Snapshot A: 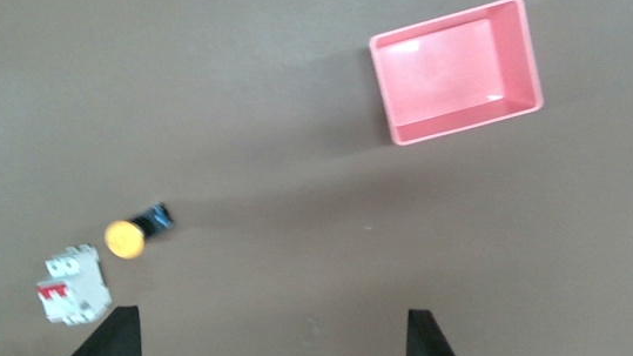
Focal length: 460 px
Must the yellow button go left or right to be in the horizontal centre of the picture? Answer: Right
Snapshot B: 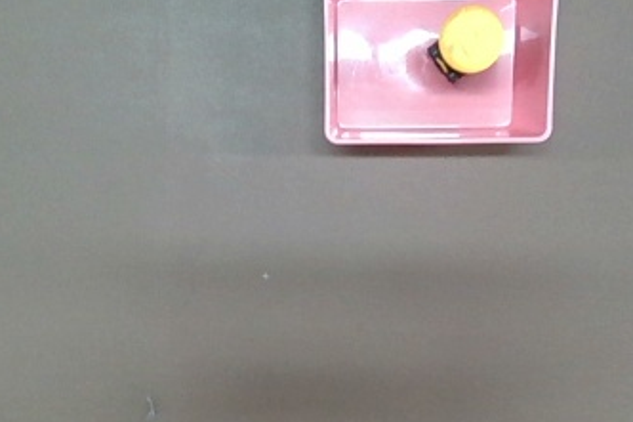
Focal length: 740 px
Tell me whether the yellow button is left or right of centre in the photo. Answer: Right
